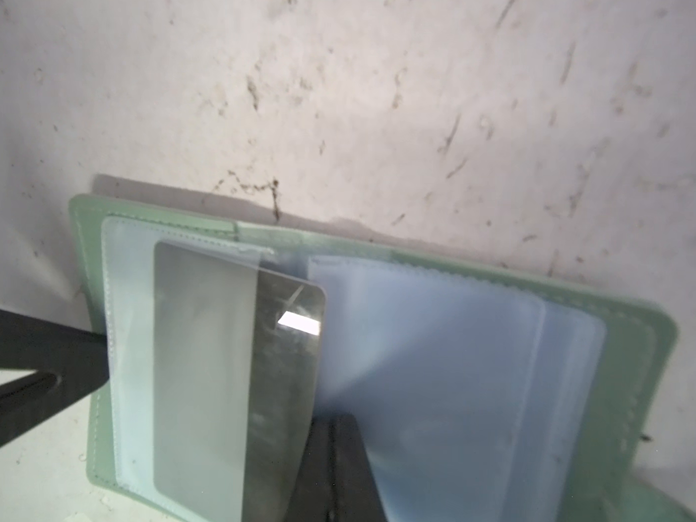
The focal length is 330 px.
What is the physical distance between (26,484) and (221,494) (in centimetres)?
11.0

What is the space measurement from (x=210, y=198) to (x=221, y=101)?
26 millimetres

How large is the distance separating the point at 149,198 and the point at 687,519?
16.2 cm

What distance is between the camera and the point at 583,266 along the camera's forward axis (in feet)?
0.263

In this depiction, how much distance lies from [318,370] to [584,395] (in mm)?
65

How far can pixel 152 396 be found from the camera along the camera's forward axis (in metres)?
0.112

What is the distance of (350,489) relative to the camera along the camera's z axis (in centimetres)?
7.0

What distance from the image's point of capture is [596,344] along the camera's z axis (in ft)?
0.262

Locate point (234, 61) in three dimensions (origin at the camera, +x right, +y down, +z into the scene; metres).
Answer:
(-0.031, -0.050, 0.086)

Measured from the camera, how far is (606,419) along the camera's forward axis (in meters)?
0.082

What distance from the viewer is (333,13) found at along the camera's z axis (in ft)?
0.259

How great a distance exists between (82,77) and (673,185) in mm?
158

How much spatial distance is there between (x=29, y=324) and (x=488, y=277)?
5.03 inches

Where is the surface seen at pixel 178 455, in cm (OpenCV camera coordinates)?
(-5.9, 6.2, 11.5)

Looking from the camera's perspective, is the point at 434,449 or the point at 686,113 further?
the point at 434,449

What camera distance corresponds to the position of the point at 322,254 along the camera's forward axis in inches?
3.53

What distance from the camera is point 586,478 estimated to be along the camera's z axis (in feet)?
0.284

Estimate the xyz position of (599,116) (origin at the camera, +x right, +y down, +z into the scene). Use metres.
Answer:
(0.053, -0.029, 0.073)

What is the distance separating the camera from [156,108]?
9.4cm

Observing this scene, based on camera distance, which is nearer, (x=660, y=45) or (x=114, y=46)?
(x=660, y=45)
